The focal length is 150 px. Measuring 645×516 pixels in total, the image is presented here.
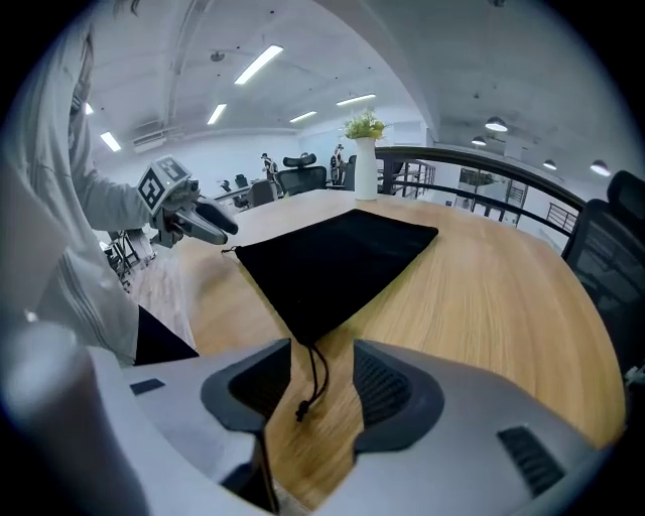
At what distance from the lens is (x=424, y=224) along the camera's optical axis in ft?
1.12

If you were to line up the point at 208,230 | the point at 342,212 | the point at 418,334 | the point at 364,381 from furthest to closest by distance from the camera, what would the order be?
1. the point at 342,212
2. the point at 208,230
3. the point at 418,334
4. the point at 364,381

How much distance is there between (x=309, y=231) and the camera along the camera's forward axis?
0.33 metres

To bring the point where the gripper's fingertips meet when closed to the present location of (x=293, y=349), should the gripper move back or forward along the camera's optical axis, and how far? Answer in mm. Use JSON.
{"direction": "forward", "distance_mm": 20}

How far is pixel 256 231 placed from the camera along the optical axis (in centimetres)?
38.6

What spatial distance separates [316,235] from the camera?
0.31 m

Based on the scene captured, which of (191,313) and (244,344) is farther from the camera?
(191,313)

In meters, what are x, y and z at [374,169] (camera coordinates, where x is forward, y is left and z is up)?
(0.506, -0.199, 0.359)

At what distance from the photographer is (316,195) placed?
745 millimetres

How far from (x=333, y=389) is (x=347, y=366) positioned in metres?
0.02

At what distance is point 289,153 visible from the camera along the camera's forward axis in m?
5.29

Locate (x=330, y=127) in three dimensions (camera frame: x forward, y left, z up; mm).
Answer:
(4151, -282, 4669)

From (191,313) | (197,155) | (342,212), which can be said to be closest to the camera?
(191,313)

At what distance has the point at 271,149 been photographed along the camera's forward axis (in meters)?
4.80

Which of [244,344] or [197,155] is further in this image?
[197,155]

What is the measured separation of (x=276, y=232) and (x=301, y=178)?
1385mm

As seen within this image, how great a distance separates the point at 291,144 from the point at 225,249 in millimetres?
6919

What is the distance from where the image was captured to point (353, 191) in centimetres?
73.4

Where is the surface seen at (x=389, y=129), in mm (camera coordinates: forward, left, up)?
(3556, -2089, 4169)

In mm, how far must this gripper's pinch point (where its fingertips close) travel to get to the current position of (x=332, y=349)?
33

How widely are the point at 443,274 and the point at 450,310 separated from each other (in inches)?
2.73

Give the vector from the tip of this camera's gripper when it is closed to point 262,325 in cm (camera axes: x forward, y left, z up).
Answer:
(4.2, 5.6, -1.1)

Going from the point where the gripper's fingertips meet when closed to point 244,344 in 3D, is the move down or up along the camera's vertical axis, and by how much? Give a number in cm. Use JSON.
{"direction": "down", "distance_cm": 2.6}

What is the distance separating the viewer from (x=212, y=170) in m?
3.72

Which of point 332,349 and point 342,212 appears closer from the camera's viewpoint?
point 332,349

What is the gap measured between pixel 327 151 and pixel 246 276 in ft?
19.69

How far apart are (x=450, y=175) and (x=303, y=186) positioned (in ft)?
17.94
